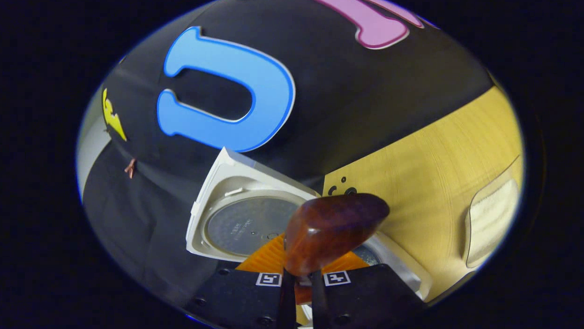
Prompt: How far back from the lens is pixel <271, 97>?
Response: about 23.9 centimeters

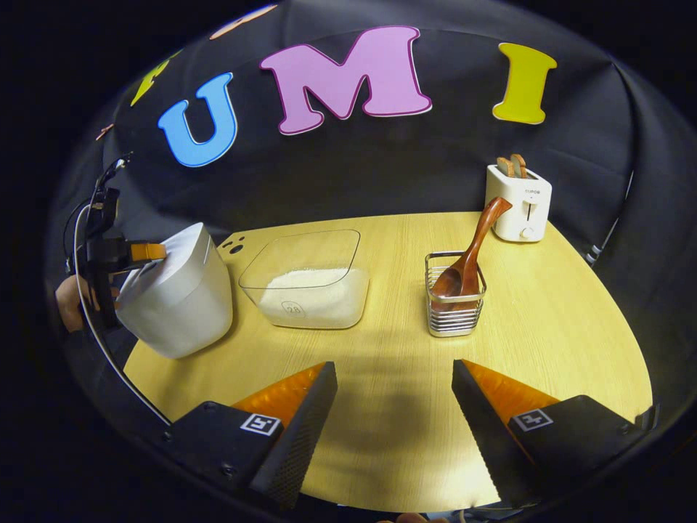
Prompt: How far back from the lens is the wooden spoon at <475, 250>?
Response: about 29.4 centimeters

